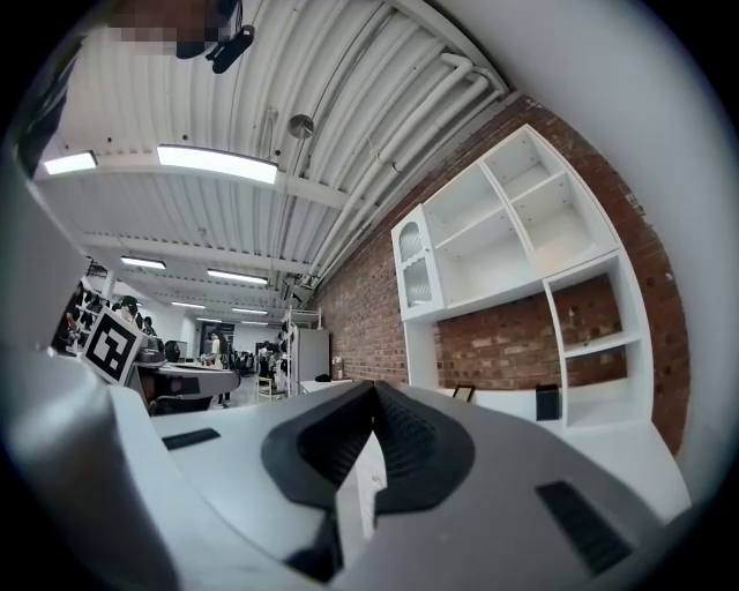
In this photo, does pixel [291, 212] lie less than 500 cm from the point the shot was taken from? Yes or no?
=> Yes.
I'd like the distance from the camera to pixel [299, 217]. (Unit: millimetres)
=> 2170 mm, roughly.
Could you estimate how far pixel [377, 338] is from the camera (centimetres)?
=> Depth: 169.9 cm.
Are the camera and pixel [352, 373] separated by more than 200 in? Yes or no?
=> No.
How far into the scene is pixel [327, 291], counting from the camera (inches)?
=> Looks like 127.4 in.
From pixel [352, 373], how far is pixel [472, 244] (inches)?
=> Best guess: 75.1 in.
